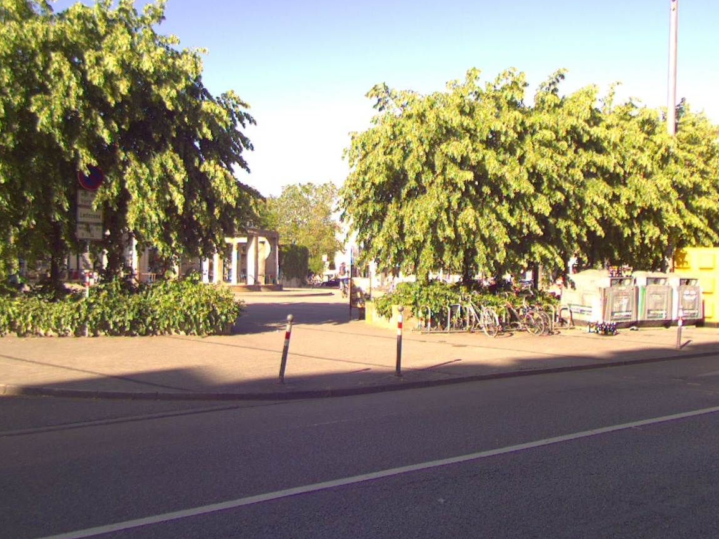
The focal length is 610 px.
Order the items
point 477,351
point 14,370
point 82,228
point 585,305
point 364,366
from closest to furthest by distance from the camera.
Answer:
point 14,370
point 364,366
point 477,351
point 82,228
point 585,305

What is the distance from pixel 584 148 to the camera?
1824 centimetres

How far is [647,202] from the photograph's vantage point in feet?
63.7

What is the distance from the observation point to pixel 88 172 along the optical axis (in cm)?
1306

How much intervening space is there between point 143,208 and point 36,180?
219 cm

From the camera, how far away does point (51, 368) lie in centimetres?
874

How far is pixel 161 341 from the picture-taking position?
1193 centimetres

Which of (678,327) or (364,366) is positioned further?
(678,327)

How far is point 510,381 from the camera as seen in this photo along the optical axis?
30.6 ft

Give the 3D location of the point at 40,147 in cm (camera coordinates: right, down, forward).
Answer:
(-652, -239, 1210)

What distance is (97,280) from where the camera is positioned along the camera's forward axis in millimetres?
14079

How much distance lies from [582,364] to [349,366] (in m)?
4.37

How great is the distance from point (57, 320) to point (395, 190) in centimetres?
904

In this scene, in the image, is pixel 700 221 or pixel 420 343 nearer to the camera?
pixel 420 343

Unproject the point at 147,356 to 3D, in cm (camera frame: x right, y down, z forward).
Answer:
(-354, 141, 1003)

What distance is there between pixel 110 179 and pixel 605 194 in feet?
46.8

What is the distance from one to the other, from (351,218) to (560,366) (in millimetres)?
7822

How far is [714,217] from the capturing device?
2141 cm

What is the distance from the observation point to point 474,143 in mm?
16278

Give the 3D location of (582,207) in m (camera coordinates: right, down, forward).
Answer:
(6.44, -1.74, 18.34)

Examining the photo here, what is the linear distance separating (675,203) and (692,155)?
1.76 metres

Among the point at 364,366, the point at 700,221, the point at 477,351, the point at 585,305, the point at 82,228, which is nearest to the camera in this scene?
the point at 364,366
